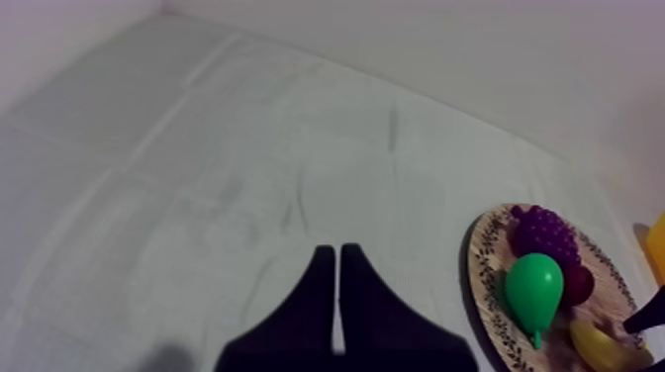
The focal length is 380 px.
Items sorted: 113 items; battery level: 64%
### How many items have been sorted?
113 items have been sorted.

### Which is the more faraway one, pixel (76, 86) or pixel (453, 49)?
pixel (453, 49)

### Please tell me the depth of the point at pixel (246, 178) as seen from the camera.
0.400 metres

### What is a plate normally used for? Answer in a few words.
Holding or serving food

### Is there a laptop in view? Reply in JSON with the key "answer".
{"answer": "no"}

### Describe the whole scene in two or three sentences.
A patterned round plate sits at the right on a pale, creased surface. It holds a green balloon-shaped item, a bunch of purple grapes, a dark red round item and a yellow banana-like item. Dark gripper fingers show at the bottom, and most of the surface is empty.

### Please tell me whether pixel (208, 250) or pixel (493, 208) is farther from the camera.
pixel (493, 208)

